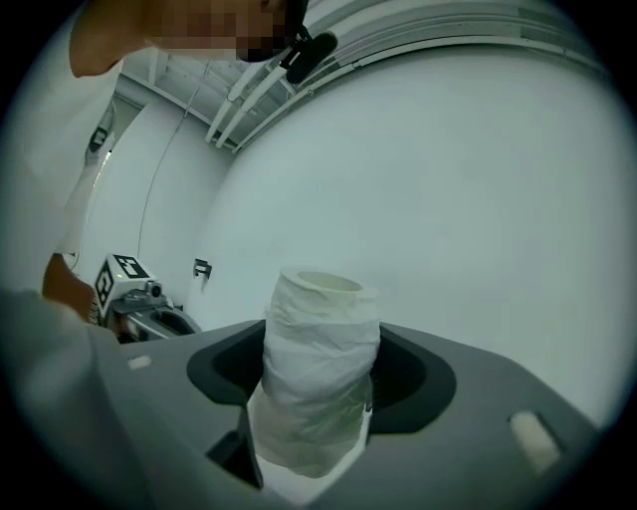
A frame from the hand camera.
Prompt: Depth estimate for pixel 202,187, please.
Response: 1.680 m

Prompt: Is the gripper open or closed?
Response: The gripper is partly open, with a white object between its jaws.

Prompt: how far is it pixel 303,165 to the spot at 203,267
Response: 0.979 m

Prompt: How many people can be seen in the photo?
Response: There is one person, partly in view on the left.

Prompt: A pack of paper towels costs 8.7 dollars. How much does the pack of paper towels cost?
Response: The pack of paper towels costs 8.7 dollars.

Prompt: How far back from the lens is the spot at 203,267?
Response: 0.940 m

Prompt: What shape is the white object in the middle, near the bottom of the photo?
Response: Roughly a cylinder

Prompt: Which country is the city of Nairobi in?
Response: Nairobi is in Kenya.

